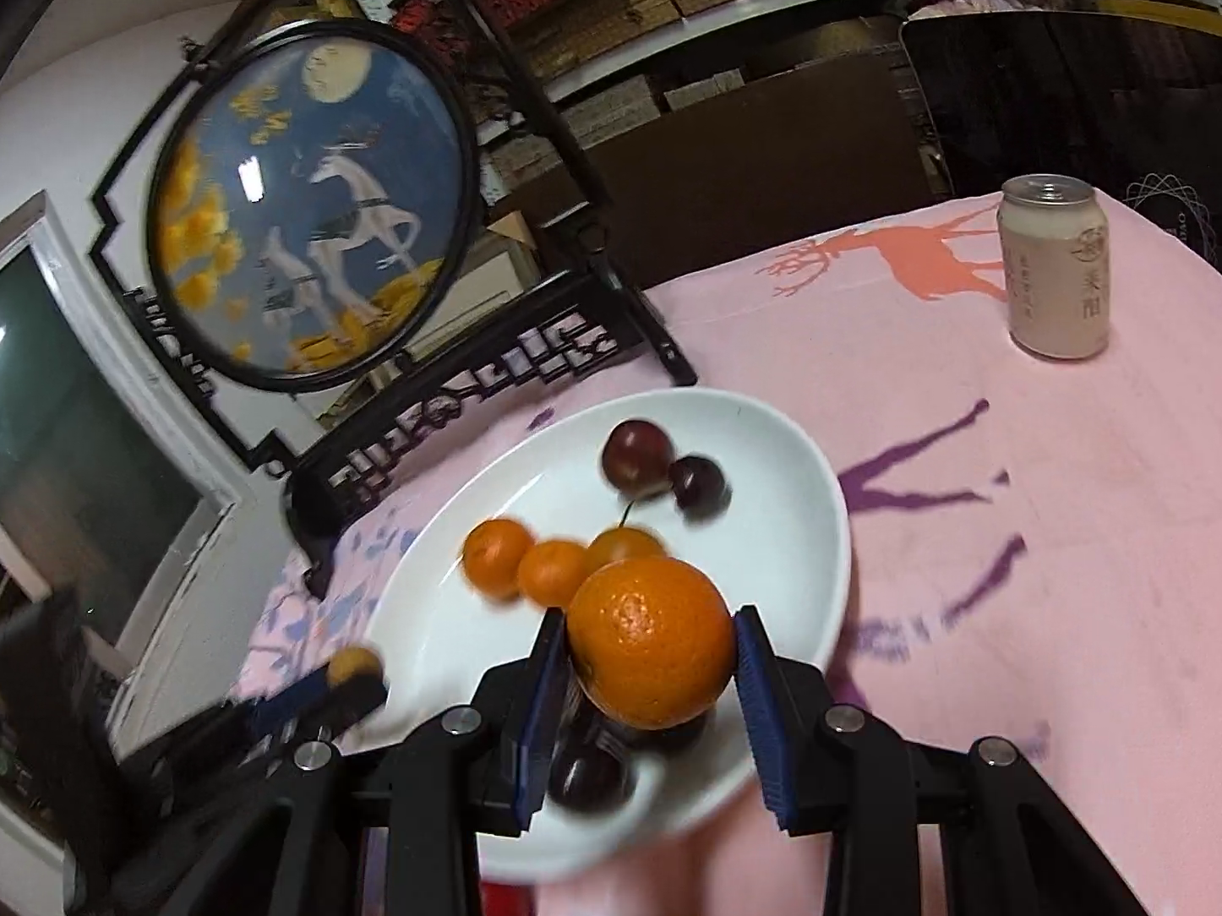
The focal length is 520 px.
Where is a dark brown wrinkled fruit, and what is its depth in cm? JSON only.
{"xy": [697, 482], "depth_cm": 23.7}
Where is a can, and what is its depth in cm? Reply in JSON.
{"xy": [1054, 226], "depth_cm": 16.6}
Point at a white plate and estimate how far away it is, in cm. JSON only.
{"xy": [777, 550], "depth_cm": 21.0}
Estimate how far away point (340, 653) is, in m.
0.181
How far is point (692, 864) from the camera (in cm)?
14.3
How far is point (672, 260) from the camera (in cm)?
101.5
